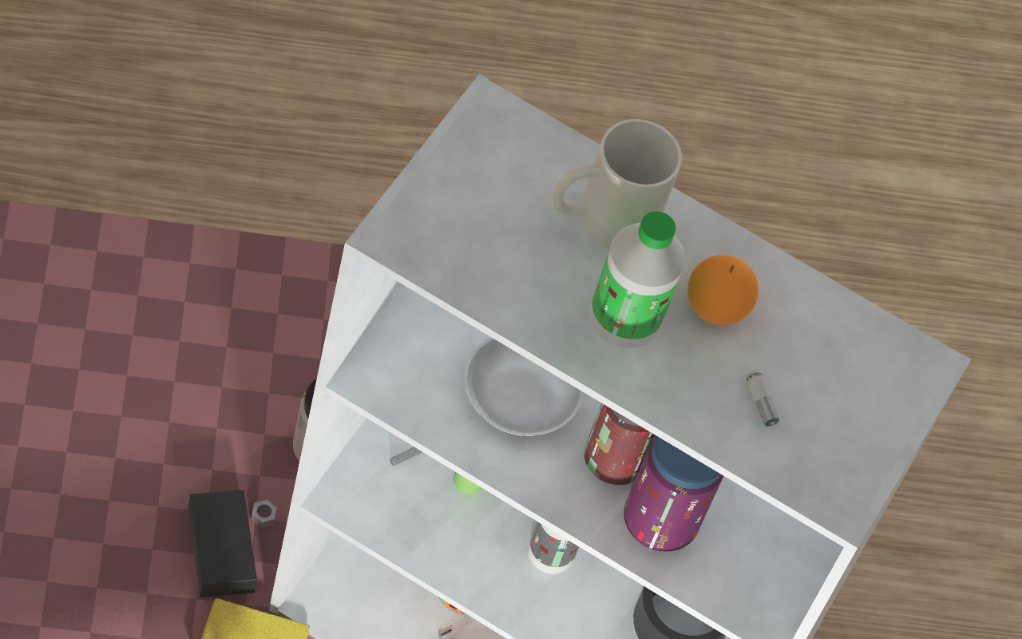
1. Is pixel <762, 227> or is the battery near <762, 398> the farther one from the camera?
pixel <762, 227>
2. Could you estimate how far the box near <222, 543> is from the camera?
3.17 m
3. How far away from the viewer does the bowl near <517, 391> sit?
2.79 m
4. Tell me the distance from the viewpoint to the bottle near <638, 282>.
2.47 m
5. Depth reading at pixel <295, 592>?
3.18 m
